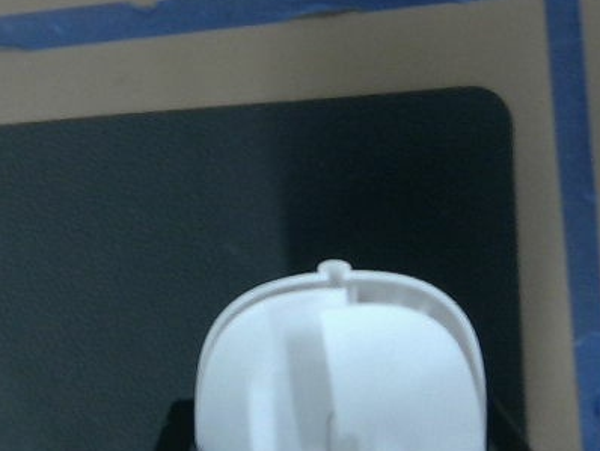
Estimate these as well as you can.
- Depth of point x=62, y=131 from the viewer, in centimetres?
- About 18.6cm
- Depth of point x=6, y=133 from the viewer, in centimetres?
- About 18.5cm
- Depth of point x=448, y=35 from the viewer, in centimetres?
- About 18.9cm
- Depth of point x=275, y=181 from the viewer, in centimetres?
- About 19.1cm
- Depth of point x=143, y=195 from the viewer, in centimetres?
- About 18.9cm
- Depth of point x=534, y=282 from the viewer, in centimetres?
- About 20.2cm
